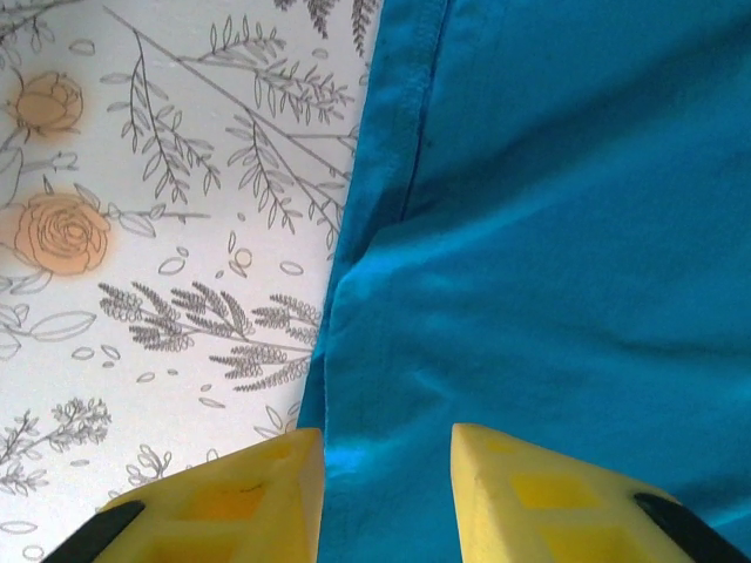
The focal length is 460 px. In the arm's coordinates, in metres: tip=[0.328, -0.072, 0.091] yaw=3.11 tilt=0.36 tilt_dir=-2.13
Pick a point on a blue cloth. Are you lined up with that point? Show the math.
Blue cloth: pixel (541, 276)
Where the gripper would land: (348, 350)
Gap right in the picture ≈ 0.073 m
Gap up in the picture ≈ 0.024 m
Picture right, in the arm's axes = (cos(yaw), sin(yaw)) = (cos(3.11), sin(3.11)) = (-1.000, 0.032)
Picture up, in the arm's axes = (-sin(yaw), cos(yaw)) = (-0.032, -1.000)
Move = gap right × picture right + gap up × picture up = 0.073 × (-1.000, 0.032) + 0.024 × (-0.032, -1.000) = (-0.074, -0.022) m
Target = tip + move = (0.328, -0.072) + (-0.074, -0.022) = (0.254, -0.094) m
Length of the move = √((-0.074)² + (-0.022)²) = 0.077 m
Lined up (within 0.02 m)? 0.077 ≥ 0.02, so no
